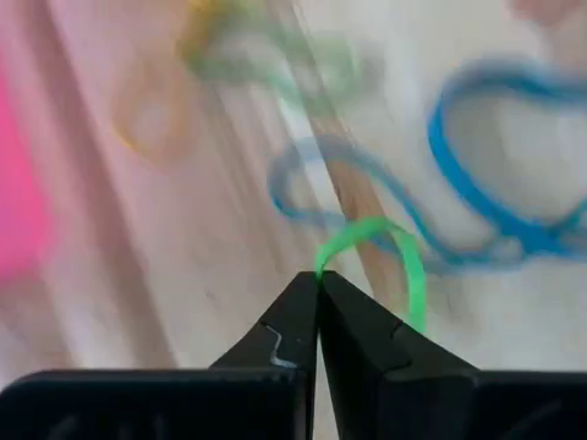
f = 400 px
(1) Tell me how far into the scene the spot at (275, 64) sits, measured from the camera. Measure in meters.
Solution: 0.166m.
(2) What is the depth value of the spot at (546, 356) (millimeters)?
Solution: 156mm.
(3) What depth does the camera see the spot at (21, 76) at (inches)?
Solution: 6.9in.
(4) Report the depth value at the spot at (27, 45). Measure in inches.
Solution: 6.9in.
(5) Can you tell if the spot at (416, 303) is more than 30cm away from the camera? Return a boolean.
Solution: False
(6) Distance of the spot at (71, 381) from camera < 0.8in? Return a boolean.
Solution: False
